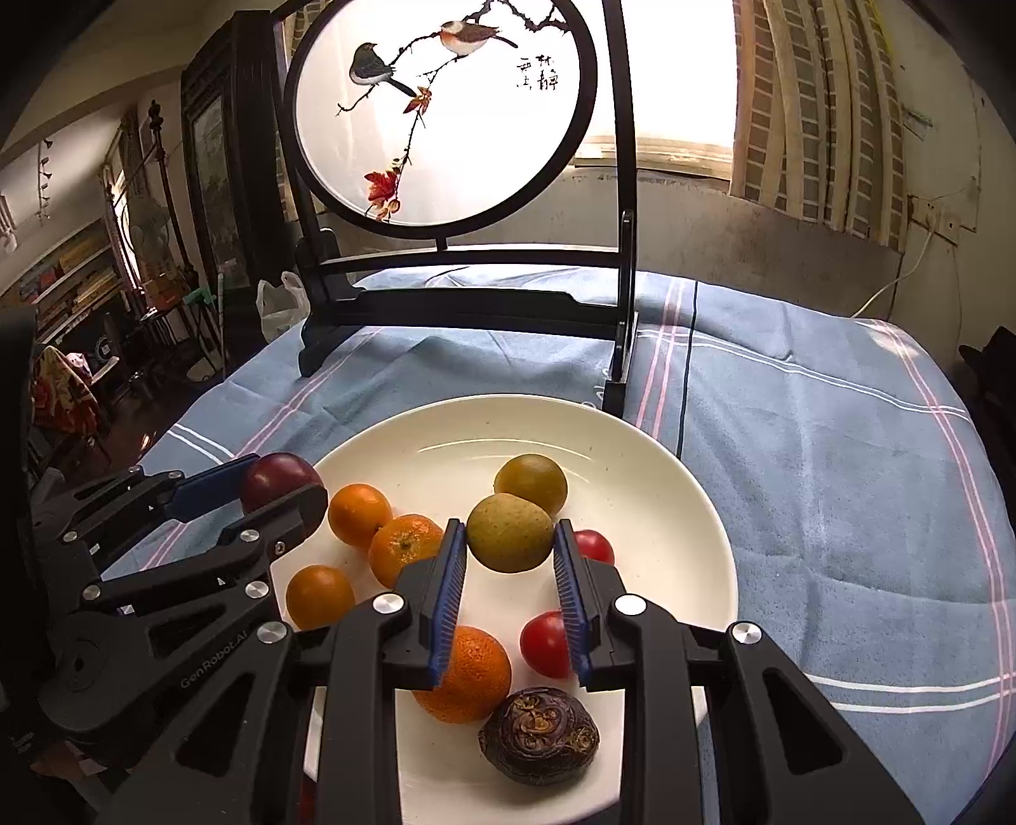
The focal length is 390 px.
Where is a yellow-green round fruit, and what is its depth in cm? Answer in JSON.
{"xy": [509, 534], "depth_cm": 11.1}
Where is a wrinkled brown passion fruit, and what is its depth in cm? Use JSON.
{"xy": [541, 737], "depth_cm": 11.2}
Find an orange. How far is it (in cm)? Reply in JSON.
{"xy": [357, 511], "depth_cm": 20.2}
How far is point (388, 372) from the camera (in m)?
0.357
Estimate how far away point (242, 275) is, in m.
1.217
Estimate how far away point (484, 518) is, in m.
0.115
